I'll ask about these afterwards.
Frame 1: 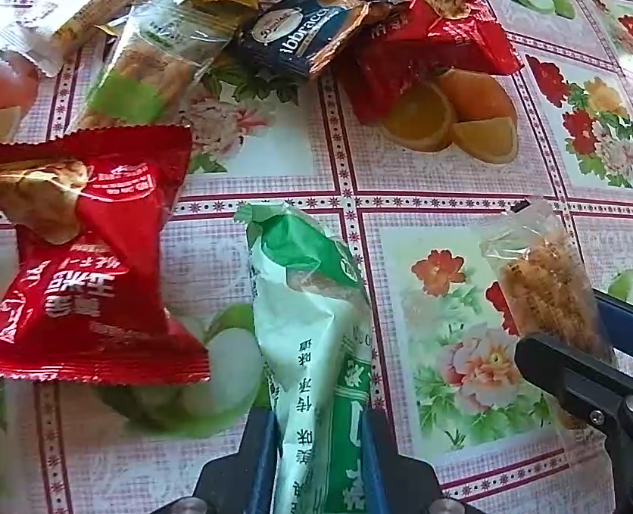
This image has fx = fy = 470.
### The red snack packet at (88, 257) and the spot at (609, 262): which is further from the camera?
the spot at (609, 262)

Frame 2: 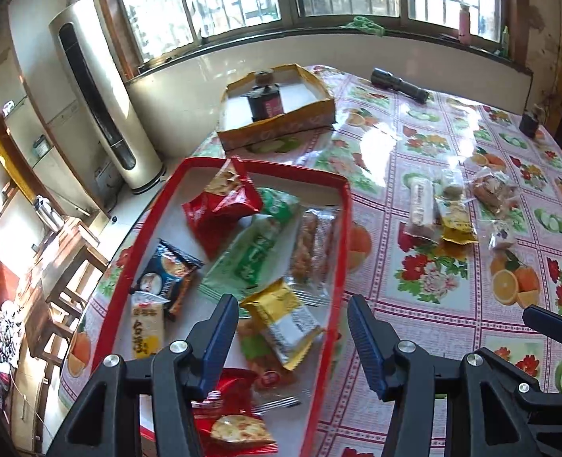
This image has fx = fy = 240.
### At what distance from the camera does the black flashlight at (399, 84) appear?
467 mm

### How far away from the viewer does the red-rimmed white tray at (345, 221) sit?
220 mm

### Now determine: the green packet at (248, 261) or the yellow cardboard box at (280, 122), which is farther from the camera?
the yellow cardboard box

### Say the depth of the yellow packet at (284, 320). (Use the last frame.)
171 mm

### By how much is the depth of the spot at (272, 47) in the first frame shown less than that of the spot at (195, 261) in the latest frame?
42 mm

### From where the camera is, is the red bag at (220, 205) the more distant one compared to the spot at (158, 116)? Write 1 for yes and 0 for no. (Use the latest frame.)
0

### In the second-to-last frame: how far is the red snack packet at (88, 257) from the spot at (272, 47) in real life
112 mm

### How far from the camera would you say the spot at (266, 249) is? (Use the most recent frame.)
220 mm

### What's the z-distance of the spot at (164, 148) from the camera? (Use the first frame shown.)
142 mm

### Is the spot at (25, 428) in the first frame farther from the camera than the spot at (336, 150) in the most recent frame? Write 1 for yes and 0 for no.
0

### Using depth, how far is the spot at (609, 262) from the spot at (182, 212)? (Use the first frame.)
214 mm

